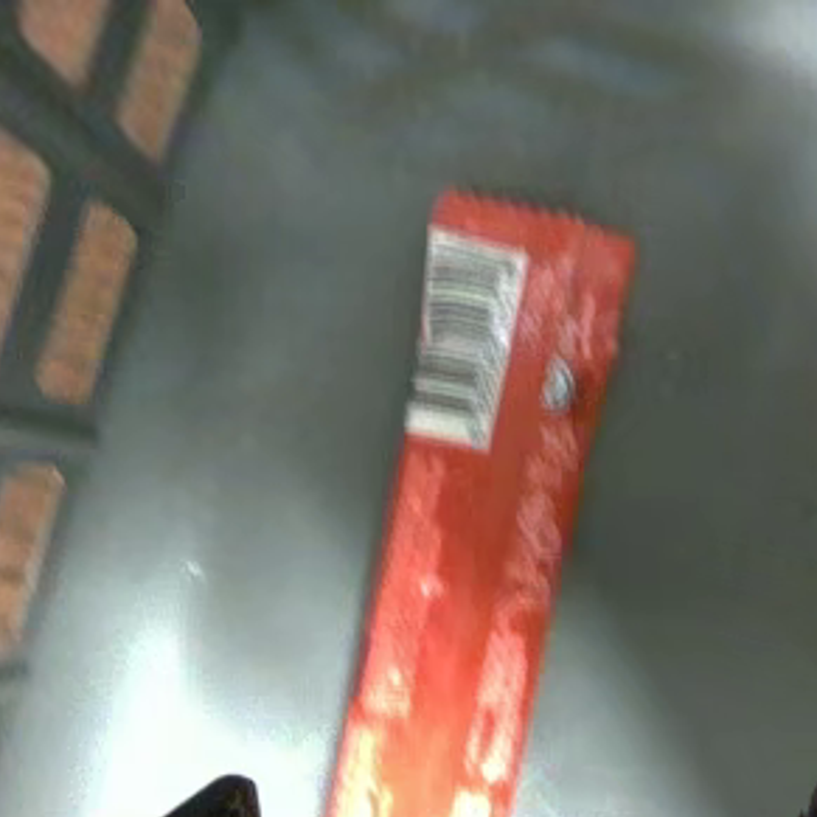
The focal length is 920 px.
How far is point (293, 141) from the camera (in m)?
0.148
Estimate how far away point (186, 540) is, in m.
0.146
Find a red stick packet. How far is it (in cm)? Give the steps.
Pixel: (532, 270)
Edge pixels: (380, 575), (551, 607)
Size in pixels = √((551 - 380)² + (607 - 575)²) = 174 px
Real size ≈ 2.9 cm
Depth = focal length × real size / size in pixels = 920 × 2.9 / 174 = 15.3 cm
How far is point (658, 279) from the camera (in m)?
0.155
